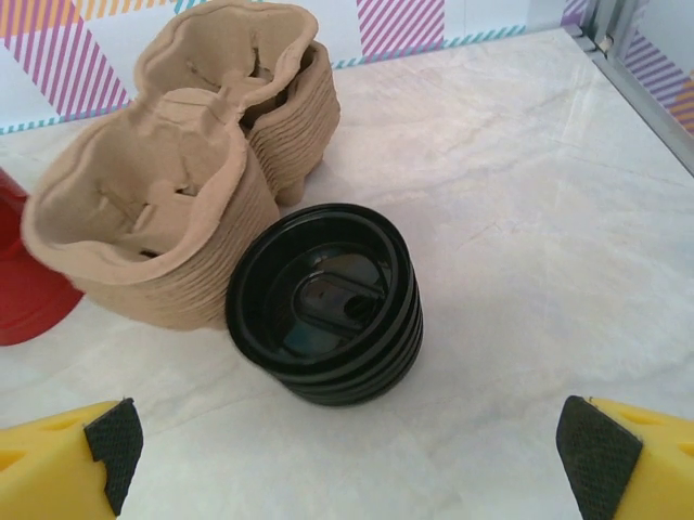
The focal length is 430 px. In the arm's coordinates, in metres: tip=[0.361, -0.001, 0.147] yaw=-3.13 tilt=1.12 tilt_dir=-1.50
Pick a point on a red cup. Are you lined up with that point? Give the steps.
Red cup: pixel (24, 287)
Spot straight below the gripper: (387, 511)
Gap right in the picture ≈ -0.216 m
Gap up in the picture ≈ 0.122 m
Picture right, in the arm's axes = (cos(yaw), sin(yaw)) = (cos(-3.13), sin(-3.13)) = (-1.000, -0.012)
Picture up, in the arm's axes = (-sin(yaw), cos(yaw)) = (0.012, -1.000)
Move = gap right × picture right + gap up × picture up = -0.216 × (-1.000, -0.012) + 0.122 × (0.012, -1.000) = (0.217, -0.119) m
New position = tip + move = (0.361, -0.001) + (0.217, -0.119) = (0.578, -0.120) m
Distance to move = √(0.217² + (-0.119)²) = 0.247 m
Lined up (within 0.02 m)? 0.247 ≥ 0.02, so no
